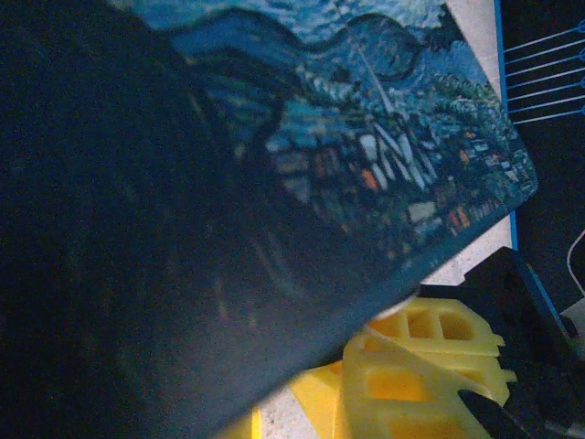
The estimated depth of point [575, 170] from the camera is 50.2 centimetres.
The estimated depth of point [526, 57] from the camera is 52.4 centimetres.
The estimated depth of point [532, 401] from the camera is 10.0 centimetres.
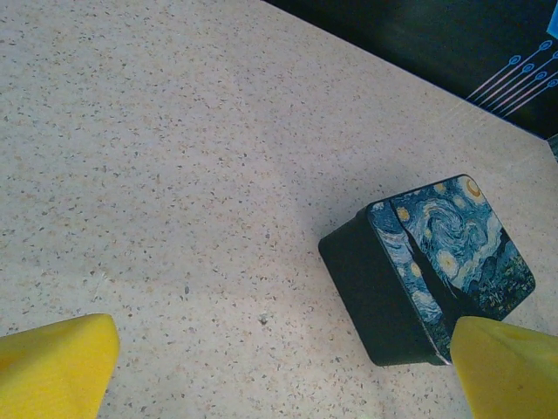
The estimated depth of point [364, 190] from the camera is 38.5 centimetres.
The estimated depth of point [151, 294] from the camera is 23.8 centimetres.
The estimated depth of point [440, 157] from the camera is 49.1 centimetres.
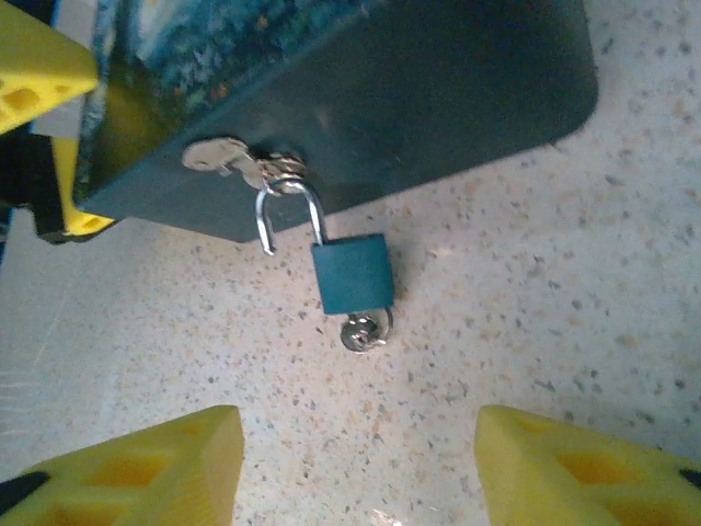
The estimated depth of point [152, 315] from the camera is 26.5 centimetres.
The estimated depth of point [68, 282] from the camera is 38.6 centimetres.
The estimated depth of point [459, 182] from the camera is 14.0 centimetres.
